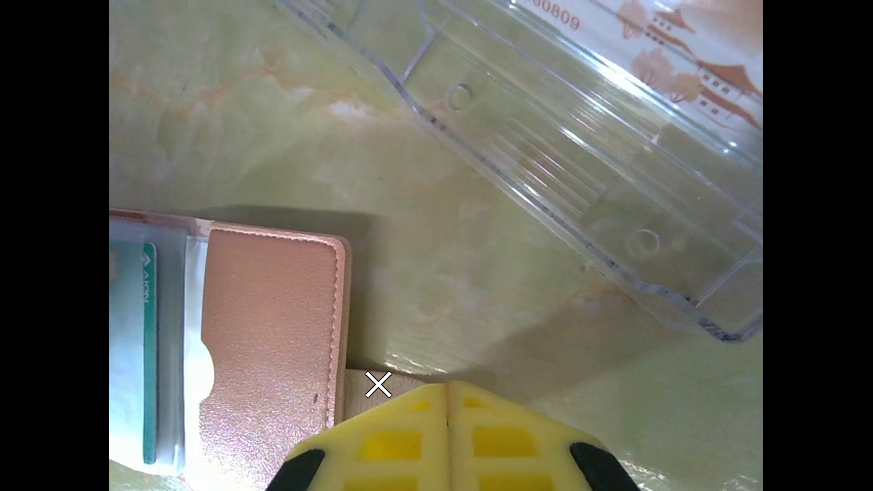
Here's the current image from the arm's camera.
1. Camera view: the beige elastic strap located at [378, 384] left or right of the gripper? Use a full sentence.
To line up with the beige elastic strap located at [378, 384], the gripper must shift left.
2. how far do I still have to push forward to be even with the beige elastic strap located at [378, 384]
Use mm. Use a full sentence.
Counting only the direction the gripper points, the beige elastic strap located at [378, 384] is ahead of the jaw tips by 26 mm.
